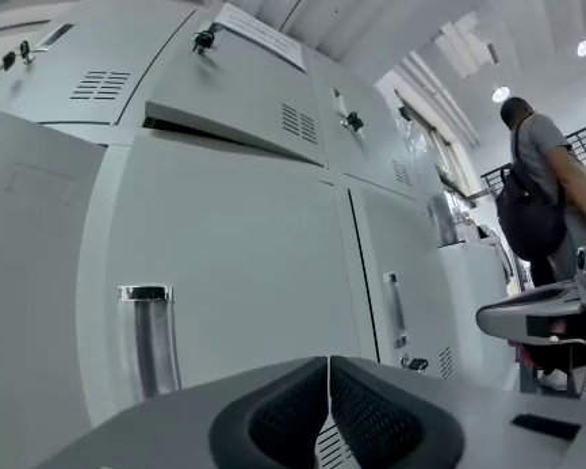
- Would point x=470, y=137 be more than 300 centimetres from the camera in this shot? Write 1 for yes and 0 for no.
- 1
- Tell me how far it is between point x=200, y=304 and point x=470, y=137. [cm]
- It comes to 734.4 centimetres.
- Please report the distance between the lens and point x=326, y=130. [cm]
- It's about 35.9 centimetres away.
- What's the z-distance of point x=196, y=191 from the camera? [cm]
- Roughly 20.3 centimetres from the viewpoint.
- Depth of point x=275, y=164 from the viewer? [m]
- 0.270 metres, roughly.
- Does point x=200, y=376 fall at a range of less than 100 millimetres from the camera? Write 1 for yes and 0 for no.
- 0
